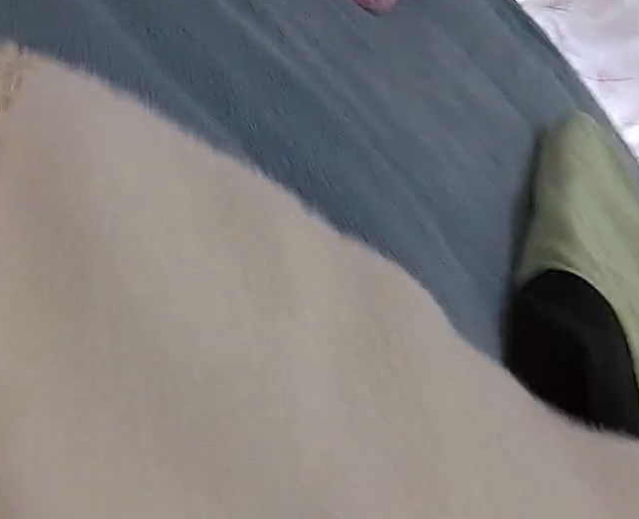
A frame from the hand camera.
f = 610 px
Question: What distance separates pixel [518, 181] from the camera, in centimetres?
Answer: 38.6 centimetres or so.

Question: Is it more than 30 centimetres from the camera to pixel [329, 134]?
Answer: no

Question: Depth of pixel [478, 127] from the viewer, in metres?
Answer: Looks like 0.391 metres.

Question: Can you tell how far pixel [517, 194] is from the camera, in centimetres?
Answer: About 36.7 centimetres.

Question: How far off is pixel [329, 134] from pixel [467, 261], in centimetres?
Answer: Approximately 8.3 centimetres.

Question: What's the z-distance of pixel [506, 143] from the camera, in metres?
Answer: Approximately 0.415 metres.

